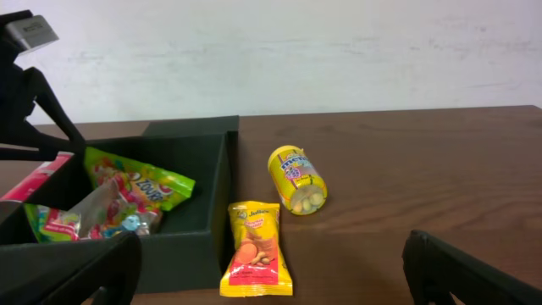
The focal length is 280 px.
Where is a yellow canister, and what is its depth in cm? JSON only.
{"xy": [300, 183], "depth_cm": 31.2}
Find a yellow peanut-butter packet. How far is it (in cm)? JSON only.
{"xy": [257, 276], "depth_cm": 24.9}
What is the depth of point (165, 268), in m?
0.241
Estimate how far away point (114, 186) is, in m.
0.339
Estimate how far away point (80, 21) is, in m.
0.535
